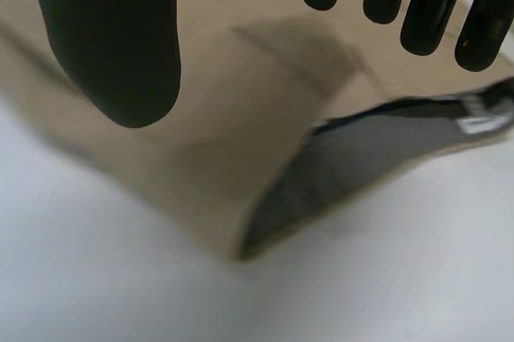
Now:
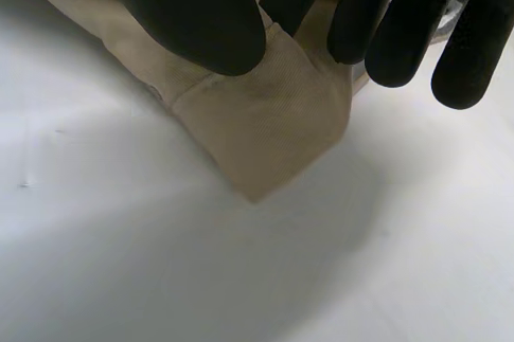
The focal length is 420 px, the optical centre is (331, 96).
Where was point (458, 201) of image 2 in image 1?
[476, 309]
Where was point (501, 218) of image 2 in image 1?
out of view
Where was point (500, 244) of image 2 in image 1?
out of view
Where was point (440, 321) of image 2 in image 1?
out of view
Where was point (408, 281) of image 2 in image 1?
out of view
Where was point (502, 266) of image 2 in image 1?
out of view
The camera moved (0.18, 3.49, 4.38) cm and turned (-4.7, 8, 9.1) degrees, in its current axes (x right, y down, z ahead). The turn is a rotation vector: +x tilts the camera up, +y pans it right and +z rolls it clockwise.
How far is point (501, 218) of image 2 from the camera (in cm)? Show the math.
Match in image 1: out of view, so can't triangulate
Depth by eye ≈ 20.4 cm
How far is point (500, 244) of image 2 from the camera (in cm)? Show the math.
Match in image 1: out of view, so can't triangulate
Depth by eye ≈ 19.1 cm
